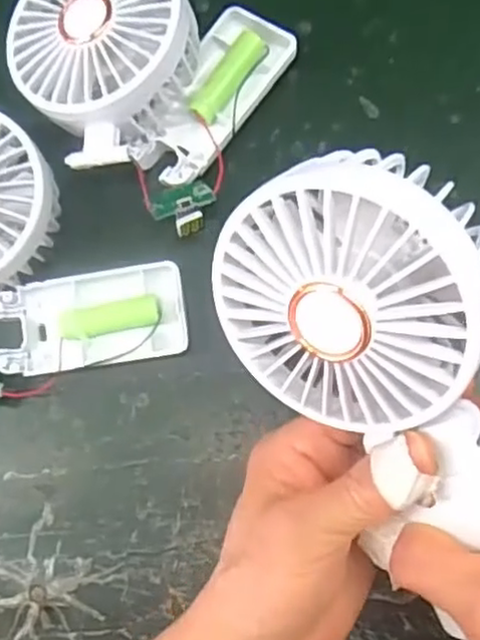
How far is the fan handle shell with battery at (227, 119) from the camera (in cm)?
34.9
